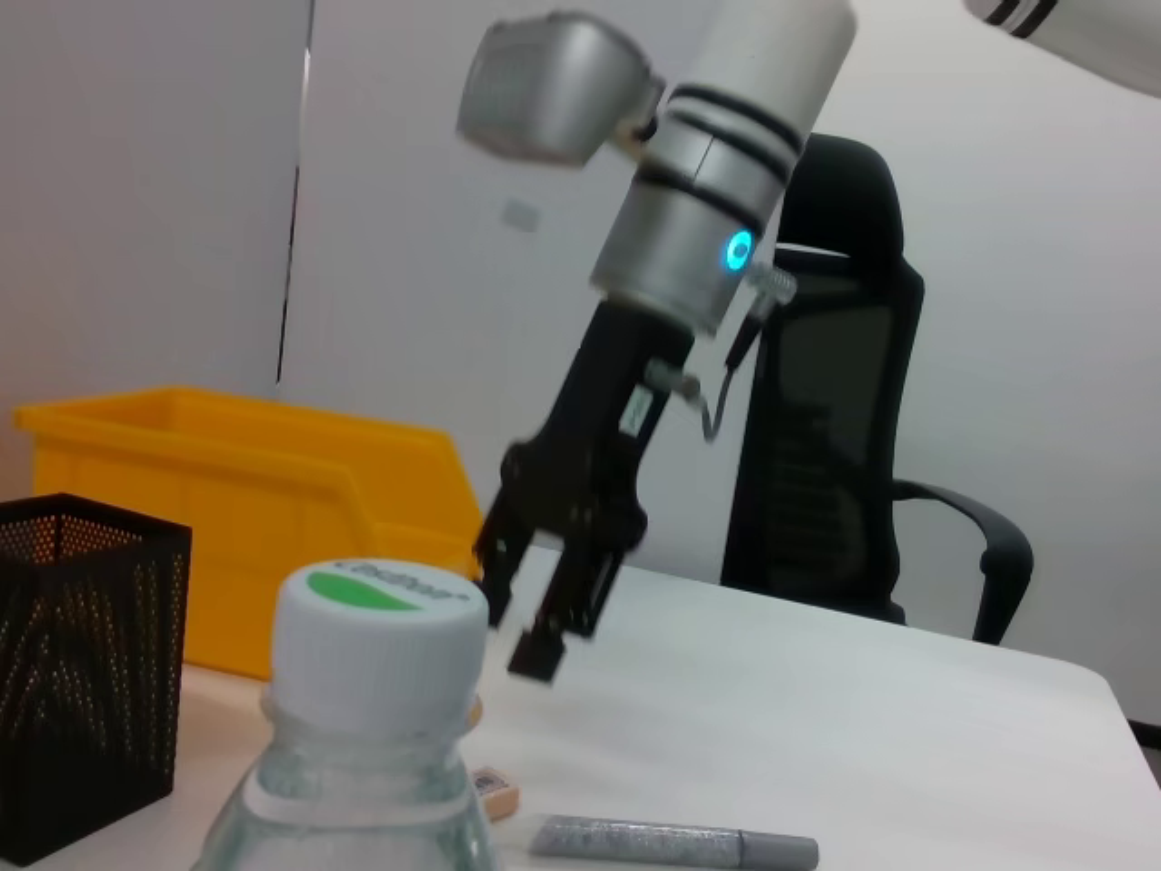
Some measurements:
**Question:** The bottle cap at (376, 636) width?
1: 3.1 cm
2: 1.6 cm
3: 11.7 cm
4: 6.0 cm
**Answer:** 1

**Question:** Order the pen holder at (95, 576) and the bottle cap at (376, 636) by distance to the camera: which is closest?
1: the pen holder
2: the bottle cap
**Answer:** 2

